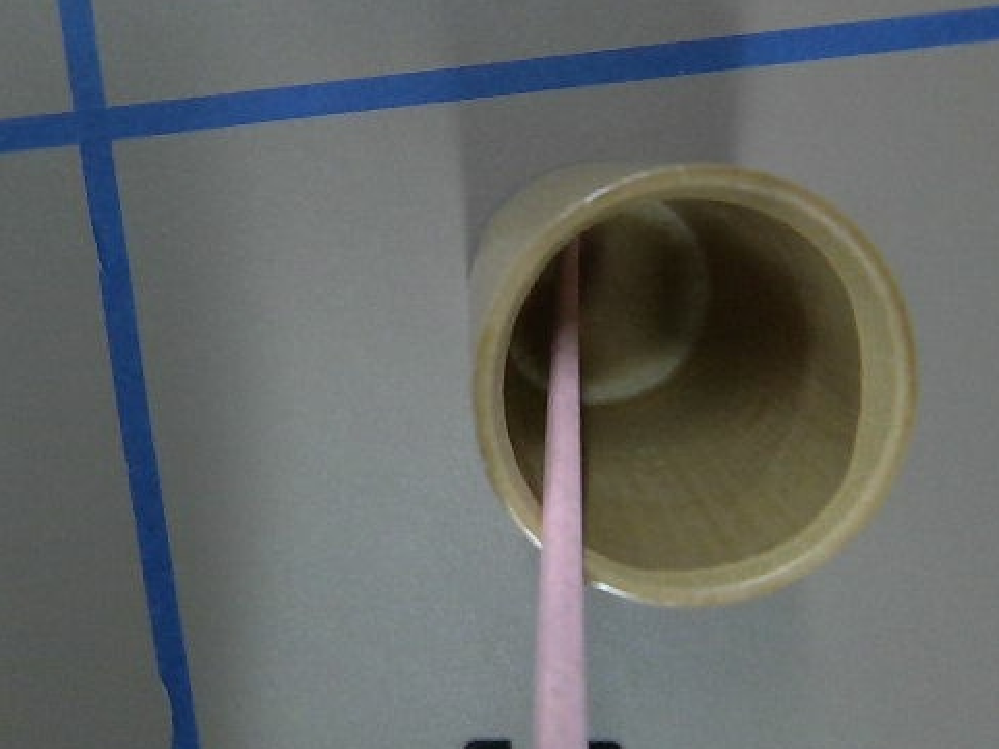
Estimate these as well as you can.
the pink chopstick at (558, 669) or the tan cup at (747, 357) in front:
the pink chopstick
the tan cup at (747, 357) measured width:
3 inches
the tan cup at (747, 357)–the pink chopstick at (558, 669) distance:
5 inches
